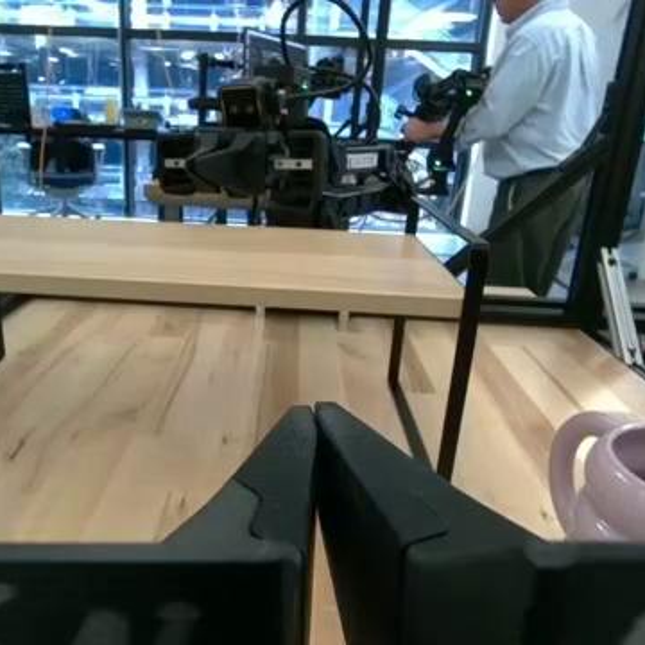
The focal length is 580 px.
Would you disagree or agree that, from the camera's view, the handle @ <583, 423> is not on the gripper's right?
Answer:
disagree
Someone directly in front of the camera, looking back at it, wants to face the handle @ <583, 423>. Should they turn right or left?
Answer:
left
